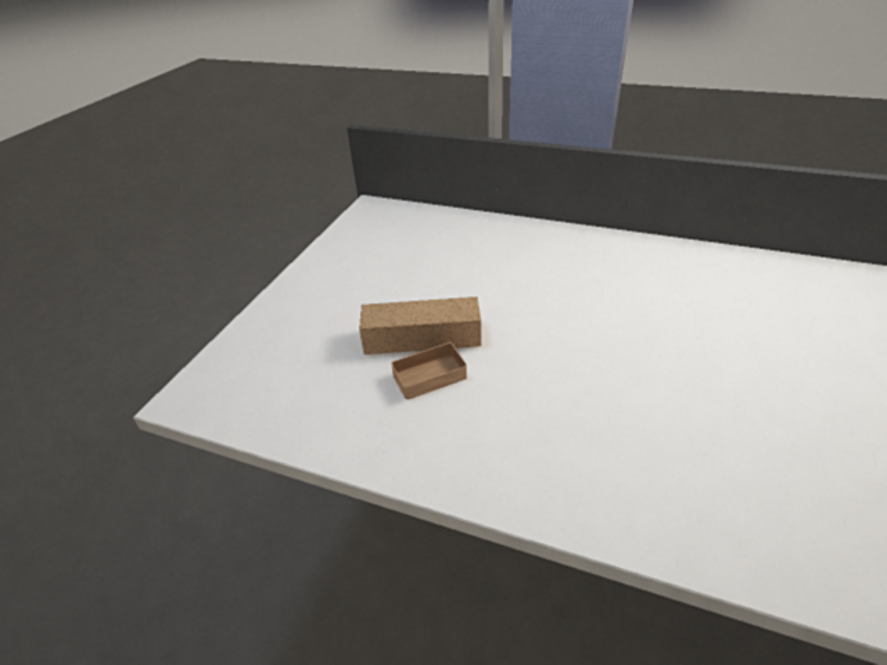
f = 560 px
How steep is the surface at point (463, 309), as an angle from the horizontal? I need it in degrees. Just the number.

0

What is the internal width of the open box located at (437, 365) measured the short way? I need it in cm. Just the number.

5.9

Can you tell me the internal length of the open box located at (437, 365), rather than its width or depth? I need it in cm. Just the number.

10.1

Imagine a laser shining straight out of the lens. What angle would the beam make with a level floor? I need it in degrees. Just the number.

40

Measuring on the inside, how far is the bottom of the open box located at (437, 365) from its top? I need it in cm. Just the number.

2.6

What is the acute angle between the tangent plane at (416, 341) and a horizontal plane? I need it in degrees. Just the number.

90

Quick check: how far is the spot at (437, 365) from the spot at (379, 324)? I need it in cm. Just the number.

11.3

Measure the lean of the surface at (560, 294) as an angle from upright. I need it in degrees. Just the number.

90

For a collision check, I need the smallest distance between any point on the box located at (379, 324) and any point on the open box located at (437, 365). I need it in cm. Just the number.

1.5

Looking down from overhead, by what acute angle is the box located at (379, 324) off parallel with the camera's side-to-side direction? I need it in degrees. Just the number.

3

